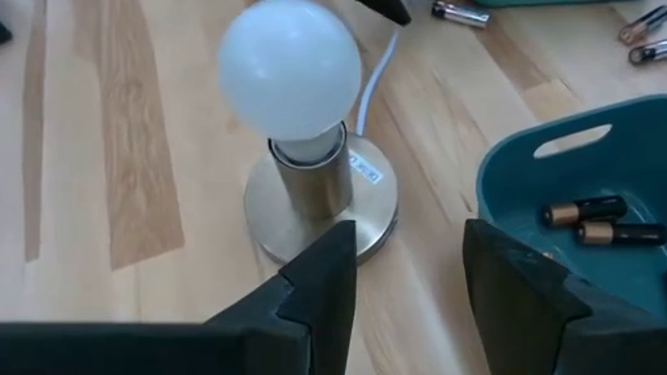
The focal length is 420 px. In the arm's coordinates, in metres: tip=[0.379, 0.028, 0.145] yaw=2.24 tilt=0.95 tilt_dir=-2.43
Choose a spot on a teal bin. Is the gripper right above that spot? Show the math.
Teal bin: pixel (648, 164)
Where the gripper would land: (402, 347)
Gap right in the image ≈ 0.150 m
Gap up in the image ≈ 0.093 m
Image right, in the arm's axes = (cos(yaw), sin(yaw)) = (cos(2.24), sin(2.24)) = (-0.620, 0.784)
Image up, in the arm's axes = (-sin(yaw), cos(yaw)) = (-0.784, -0.620)
Move = gap right × image right + gap up × image up = 0.150 × (-0.620, 0.784) + 0.093 × (-0.784, -0.620) = (-0.166, 0.060) m
New position = tip + move = (0.379, 0.028) + (-0.166, 0.060) = (0.213, 0.088) m
Distance to move = √((-0.166)² + 0.060²) = 0.177 m
Lined up (within 0.02 m)? 0.177 ≥ 0.02, so no
